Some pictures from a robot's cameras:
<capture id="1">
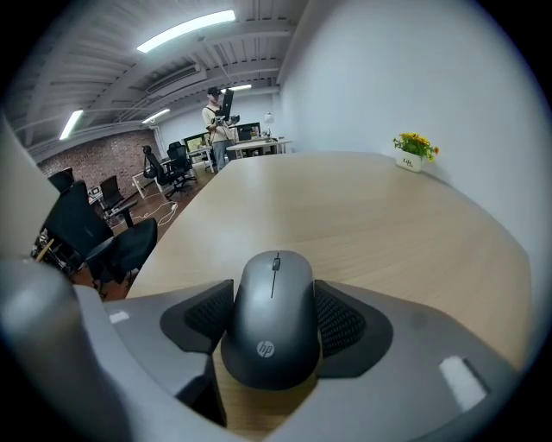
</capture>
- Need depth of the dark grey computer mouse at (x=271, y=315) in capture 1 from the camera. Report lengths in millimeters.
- Approximately 70 mm.
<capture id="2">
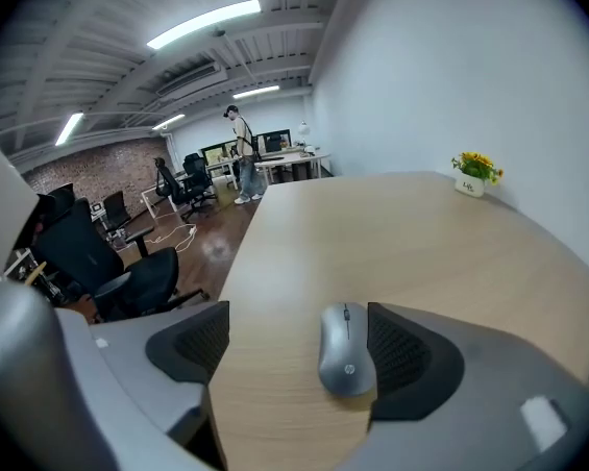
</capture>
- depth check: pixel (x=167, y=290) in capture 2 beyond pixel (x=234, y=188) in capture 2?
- No.
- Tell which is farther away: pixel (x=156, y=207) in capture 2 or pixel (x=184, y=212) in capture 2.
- Pixel (x=156, y=207) in capture 2.
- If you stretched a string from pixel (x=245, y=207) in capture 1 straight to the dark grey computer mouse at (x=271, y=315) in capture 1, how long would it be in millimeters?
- Approximately 207 mm.
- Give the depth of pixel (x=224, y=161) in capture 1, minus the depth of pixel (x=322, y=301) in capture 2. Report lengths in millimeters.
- 2027 mm.
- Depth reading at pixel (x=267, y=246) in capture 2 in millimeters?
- Approximately 357 mm.
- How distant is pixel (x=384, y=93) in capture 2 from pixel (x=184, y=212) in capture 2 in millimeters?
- Approximately 4036 mm.
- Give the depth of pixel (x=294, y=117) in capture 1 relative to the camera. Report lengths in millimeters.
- Approximately 2562 mm.
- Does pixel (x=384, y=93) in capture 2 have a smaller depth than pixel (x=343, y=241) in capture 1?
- No.
